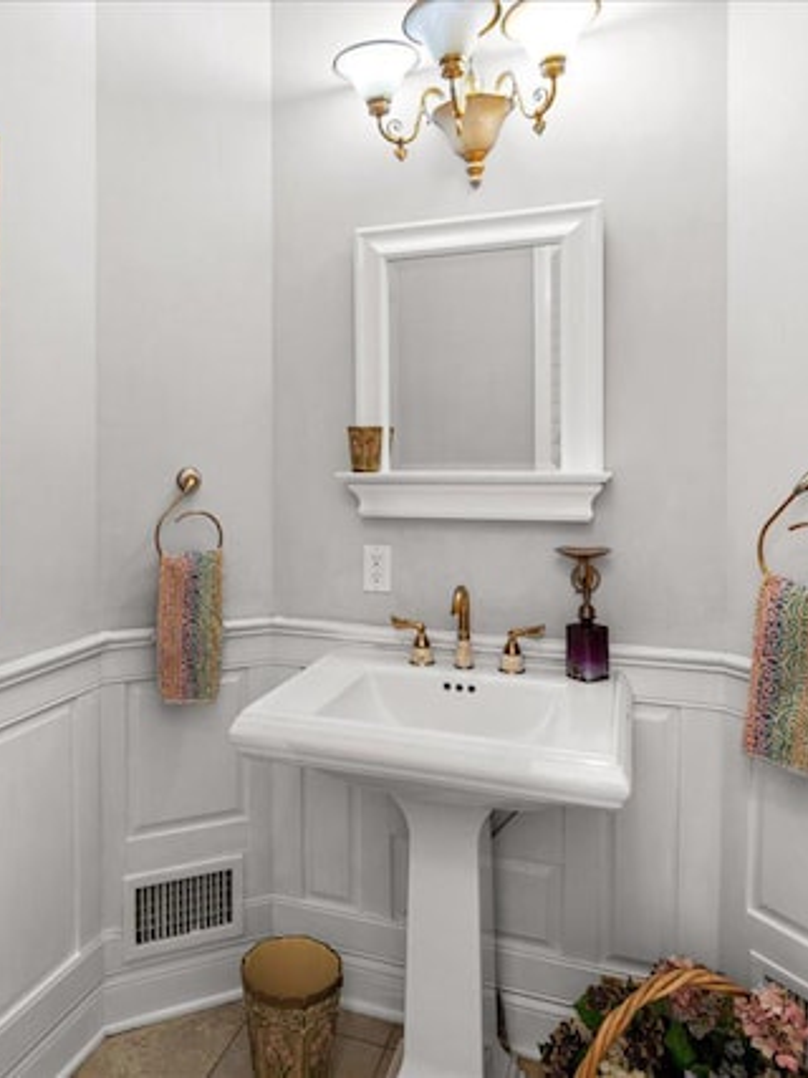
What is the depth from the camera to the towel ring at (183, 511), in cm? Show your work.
Opposite edges: (193, 467), (161, 561)
Physical span across the line of sight ≈ 24.1 cm
Span in the image = √((193 − 161)² + (561 − 467)²) = 99 px
Focal length ≈ 870 px
Distance = focal length × physical span ÷ span in the image = 870 × 24.1 ÷ 99 = 211.8 cm
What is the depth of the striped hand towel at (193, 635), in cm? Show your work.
Opposite edges: (190, 551), (187, 703)
Physical span across the line of sight ≈ 35.2 cm
Span in the image = √((190 − 187)² + (703 − 551)²) = 152 px
Distance = focal length × physical span ÷ span in the image = 870 × 35.2 ÷ 152 = 201.5 cm
